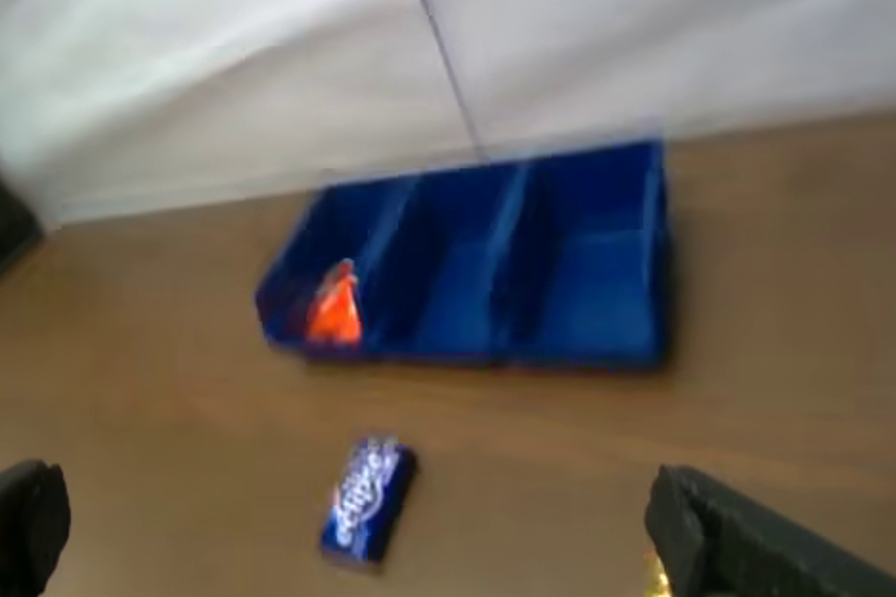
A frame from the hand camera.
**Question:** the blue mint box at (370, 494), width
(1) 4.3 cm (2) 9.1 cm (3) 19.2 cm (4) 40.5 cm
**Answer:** 1

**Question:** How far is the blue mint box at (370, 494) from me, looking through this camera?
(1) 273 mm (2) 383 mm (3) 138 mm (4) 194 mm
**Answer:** 2

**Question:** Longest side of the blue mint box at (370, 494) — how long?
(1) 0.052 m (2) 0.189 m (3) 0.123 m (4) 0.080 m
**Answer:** 4

